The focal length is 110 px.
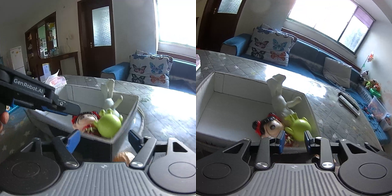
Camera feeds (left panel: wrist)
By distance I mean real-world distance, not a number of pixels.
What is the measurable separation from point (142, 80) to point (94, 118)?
4.501 feet

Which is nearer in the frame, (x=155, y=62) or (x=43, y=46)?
(x=155, y=62)

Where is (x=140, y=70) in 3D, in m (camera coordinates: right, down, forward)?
(0.598, -0.407, 1.499)

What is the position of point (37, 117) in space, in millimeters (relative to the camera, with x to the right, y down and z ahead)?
(-146, 46, 240)

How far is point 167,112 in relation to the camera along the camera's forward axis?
0.328 m

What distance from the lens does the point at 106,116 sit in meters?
0.225

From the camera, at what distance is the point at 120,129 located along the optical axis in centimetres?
18.8

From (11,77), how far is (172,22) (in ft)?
9.439

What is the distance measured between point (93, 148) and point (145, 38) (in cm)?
197.4

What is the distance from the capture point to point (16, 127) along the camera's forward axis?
1.031 feet

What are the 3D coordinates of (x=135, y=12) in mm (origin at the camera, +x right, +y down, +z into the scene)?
(629, -1521, 1444)

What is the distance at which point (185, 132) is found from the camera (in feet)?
0.764

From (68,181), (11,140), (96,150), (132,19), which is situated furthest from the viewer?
(132,19)

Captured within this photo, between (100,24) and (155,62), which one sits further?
(100,24)

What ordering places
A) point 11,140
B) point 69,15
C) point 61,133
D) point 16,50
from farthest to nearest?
1. point 16,50
2. point 69,15
3. point 11,140
4. point 61,133

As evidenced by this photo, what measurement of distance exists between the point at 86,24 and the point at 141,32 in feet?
4.482

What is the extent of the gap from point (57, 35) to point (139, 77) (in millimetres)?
2447

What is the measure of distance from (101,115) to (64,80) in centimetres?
42.0

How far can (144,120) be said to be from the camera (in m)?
0.307

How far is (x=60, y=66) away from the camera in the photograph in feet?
9.717

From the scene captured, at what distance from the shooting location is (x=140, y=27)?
1542 mm

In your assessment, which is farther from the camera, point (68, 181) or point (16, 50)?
point (16, 50)

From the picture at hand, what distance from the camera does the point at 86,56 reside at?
2543 millimetres
